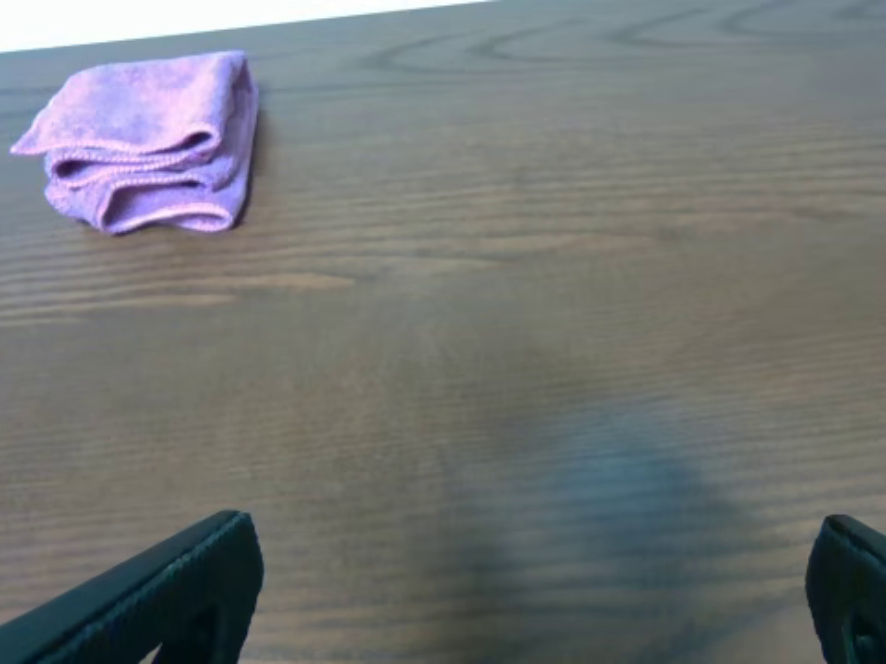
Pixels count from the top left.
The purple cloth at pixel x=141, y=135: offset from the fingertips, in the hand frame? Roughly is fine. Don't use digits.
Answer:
Left eight inches / up one inch / forward eleven inches
